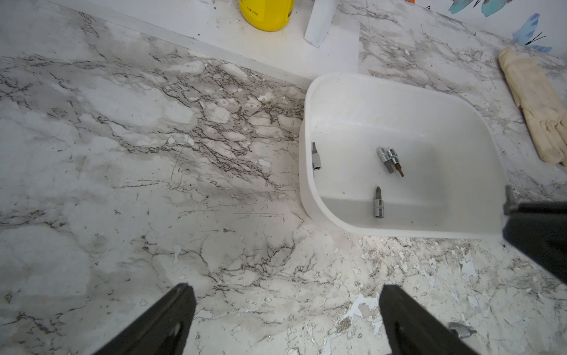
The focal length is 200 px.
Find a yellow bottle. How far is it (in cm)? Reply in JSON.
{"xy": [266, 14], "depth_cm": 24.9}
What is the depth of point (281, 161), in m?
0.240
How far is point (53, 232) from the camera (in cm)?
17.2
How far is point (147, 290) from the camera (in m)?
0.175
